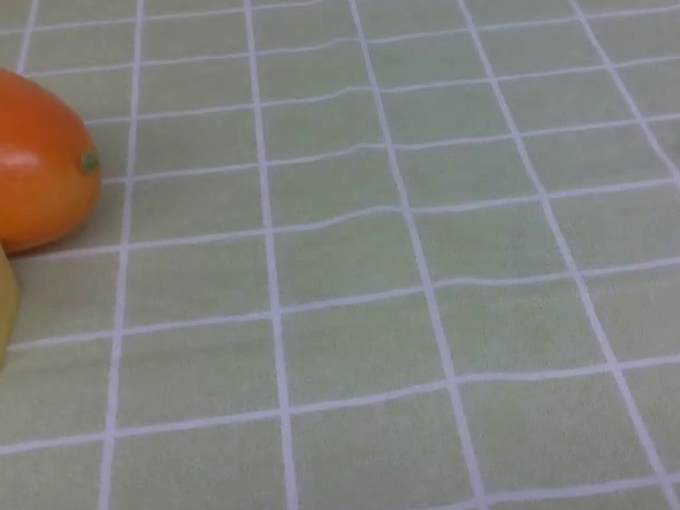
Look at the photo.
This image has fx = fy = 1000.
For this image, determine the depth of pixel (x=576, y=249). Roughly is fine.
318 millimetres
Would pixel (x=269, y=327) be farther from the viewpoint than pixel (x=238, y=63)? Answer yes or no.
No
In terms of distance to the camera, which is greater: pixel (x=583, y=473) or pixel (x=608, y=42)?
Pixel (x=608, y=42)
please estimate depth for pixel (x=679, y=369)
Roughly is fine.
277 millimetres
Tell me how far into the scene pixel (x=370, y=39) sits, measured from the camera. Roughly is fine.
423 millimetres
